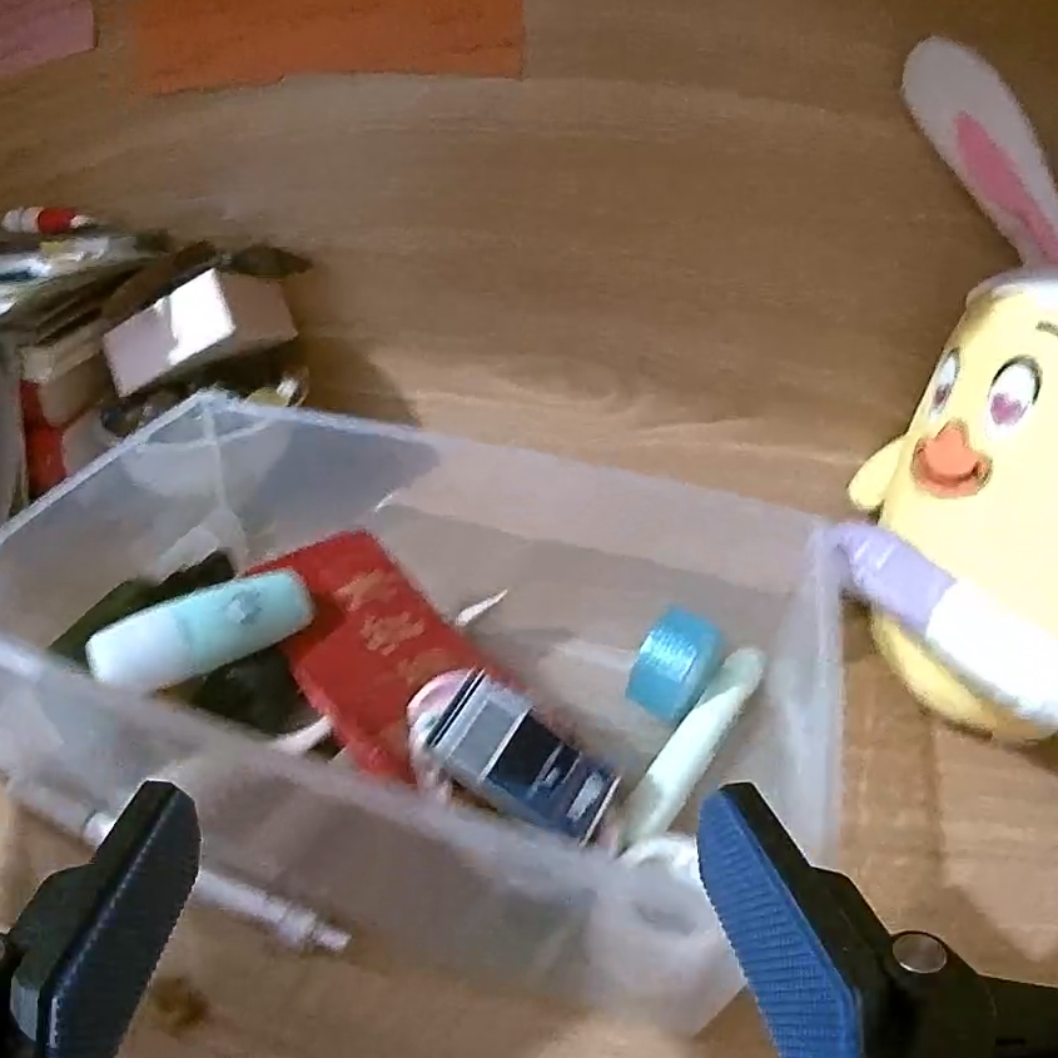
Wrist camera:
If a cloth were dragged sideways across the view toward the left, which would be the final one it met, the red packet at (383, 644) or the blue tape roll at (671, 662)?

the red packet

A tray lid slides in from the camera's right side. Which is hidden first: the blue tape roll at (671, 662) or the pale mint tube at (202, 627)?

the blue tape roll

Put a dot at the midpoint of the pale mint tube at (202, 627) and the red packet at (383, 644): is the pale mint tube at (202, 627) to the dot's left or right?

left

